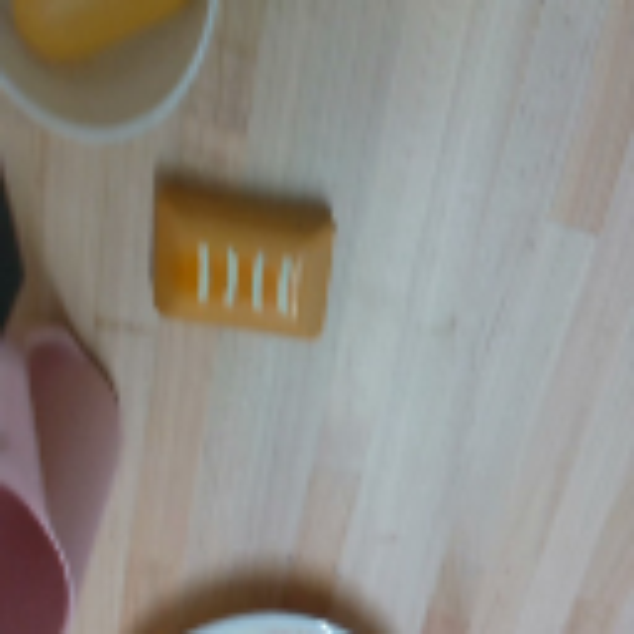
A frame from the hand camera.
cup (x, y): column 61, row 482
real distance pixel column 71, row 76 to pixel column 572, row 324 (cm): 27.8
more distant of pixel column 200, row 572 / the bowl at column 101, row 81: pixel column 200, row 572
